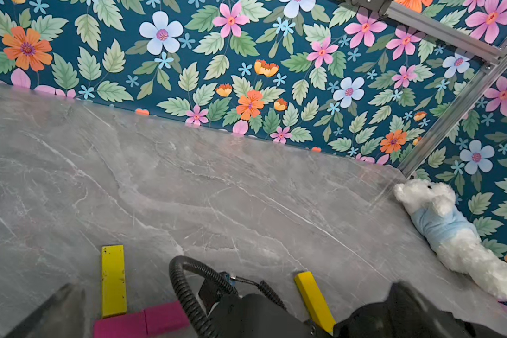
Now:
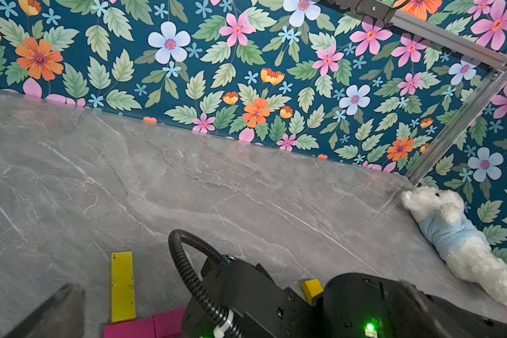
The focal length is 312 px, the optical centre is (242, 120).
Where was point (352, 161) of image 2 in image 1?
[346, 154]
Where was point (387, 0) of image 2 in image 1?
out of view
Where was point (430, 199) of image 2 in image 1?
[422, 192]
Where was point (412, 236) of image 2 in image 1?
[404, 228]
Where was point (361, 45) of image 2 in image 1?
[356, 37]
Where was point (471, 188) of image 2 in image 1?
[462, 180]
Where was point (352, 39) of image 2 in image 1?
[347, 30]
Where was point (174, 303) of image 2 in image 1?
[166, 297]
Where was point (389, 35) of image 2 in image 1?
[384, 27]
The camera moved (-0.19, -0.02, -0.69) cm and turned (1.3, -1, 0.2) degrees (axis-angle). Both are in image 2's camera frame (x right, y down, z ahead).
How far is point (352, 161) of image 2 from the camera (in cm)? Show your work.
In image 1: (346, 154)
Lens distortion: small
Corrected for the turn = (346, 154) rotated by (-1.3, 1, -0.2) degrees = (353, 161)
Shift in x = 353 - 352 = 1 px, too small to triangulate
Depth by eye: about 93.1 cm
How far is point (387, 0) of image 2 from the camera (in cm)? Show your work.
In image 1: out of view, so can't triangulate
Depth by eye: about 67.4 cm
